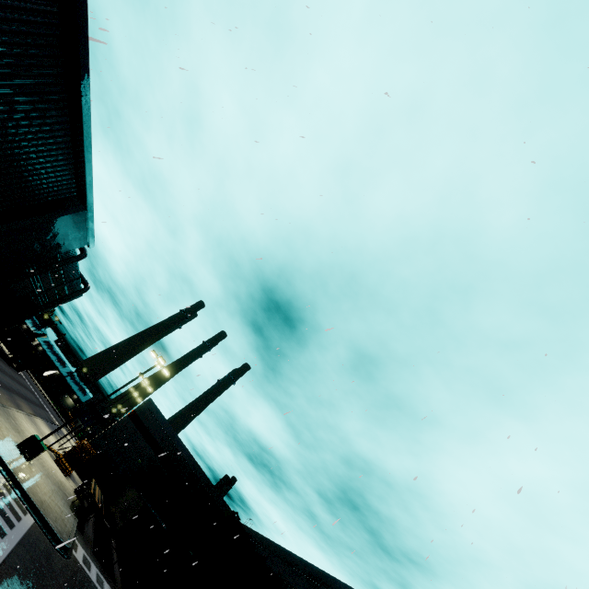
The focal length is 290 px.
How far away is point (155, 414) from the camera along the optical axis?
138 feet

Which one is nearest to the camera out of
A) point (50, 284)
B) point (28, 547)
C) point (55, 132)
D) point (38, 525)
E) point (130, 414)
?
point (55, 132)

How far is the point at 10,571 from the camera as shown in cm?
988

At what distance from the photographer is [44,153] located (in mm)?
3154

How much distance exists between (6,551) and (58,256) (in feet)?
153

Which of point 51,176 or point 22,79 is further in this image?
point 51,176

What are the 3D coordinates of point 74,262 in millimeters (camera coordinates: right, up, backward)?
(-34802, 5013, -46500)

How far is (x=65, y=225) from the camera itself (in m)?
3.99

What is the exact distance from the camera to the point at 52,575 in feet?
41.3

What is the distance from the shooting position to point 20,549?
11500 millimetres

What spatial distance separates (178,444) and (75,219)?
46068 millimetres

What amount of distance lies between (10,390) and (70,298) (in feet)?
87.1

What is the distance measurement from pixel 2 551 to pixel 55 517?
8.54m

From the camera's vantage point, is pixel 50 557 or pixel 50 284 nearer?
pixel 50 557

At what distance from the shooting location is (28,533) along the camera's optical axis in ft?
42.9

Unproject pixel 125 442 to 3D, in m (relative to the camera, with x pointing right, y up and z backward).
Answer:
(-22.47, -19.65, -39.19)

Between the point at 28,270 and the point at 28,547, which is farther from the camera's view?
the point at 28,270

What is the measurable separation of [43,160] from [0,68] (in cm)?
104

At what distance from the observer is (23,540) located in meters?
12.2

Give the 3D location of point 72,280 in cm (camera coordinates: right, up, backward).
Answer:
(-4111, 264, -5447)

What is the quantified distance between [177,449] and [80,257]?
109ft

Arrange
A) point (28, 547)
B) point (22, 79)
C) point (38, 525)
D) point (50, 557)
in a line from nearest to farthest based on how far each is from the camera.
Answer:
point (22, 79) < point (28, 547) < point (50, 557) < point (38, 525)

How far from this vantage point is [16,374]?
4956 centimetres
